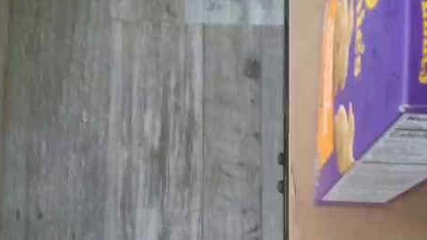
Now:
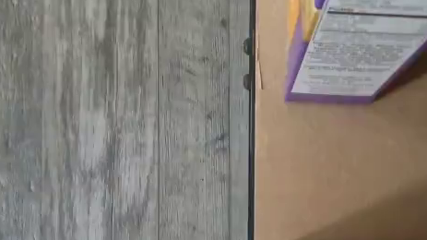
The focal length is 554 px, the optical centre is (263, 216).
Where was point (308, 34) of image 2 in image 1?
[344, 171]
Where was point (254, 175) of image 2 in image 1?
out of view
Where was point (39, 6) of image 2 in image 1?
[104, 123]
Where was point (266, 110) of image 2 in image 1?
[299, 211]
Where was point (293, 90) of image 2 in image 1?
[324, 198]
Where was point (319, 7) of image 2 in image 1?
[356, 159]
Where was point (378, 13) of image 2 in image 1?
[398, 162]
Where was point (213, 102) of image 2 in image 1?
[248, 200]
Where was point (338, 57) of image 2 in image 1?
[364, 182]
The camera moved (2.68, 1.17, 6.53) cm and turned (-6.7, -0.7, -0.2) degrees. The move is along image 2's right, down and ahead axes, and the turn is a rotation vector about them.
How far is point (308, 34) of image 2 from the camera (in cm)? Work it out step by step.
Match in image 1: (344, 171)
Lens distortion: small
Corrected for the turn = (344, 171) rotated by (6.7, 0.7, 0.2) degrees = (353, 105)
Parallax in y = 105 - 34 = 71 px
Pixels from centre = 105 - 216 = -111 px
Depth = (focal length * move down - pixels from centre * move ahead) / parallax = (554 * 1.17 - (-111) * 6.53) / 71 = (648.18 - (-724.83)) / 71 = 1373.01 / 71 = 19.3 cm
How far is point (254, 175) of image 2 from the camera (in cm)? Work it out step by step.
Match in image 1: out of view, so can't triangulate
Estimated depth ~ 30.6 cm
